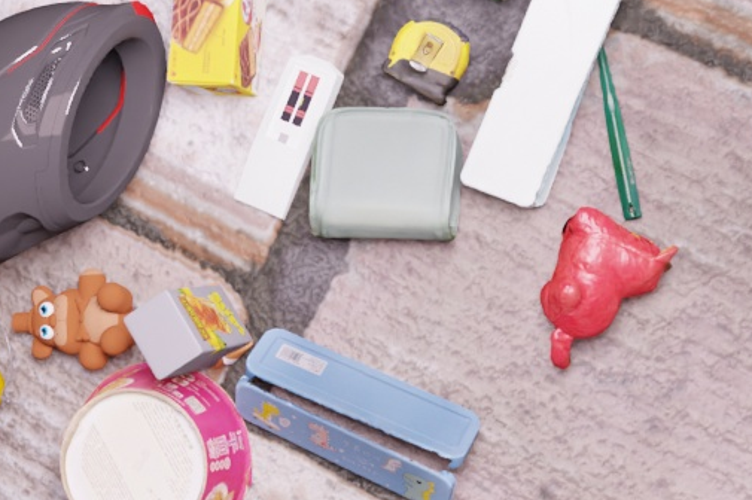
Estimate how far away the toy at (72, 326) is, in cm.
125.8
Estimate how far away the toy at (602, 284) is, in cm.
110.4
